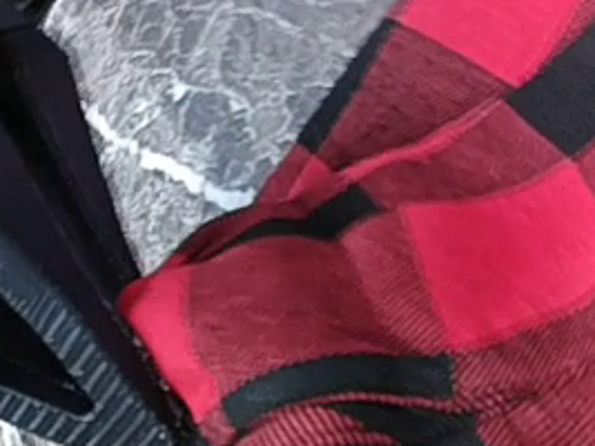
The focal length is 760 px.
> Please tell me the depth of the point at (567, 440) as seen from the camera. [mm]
101 mm or so.
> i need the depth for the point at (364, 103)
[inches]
7.0 in, roughly.
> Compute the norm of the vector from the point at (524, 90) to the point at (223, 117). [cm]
Estimated: 10.4 cm.
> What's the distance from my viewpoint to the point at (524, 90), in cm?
It's roughly 15.2 cm from the lens.
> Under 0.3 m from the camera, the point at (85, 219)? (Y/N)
Y
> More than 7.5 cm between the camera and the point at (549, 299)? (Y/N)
Y
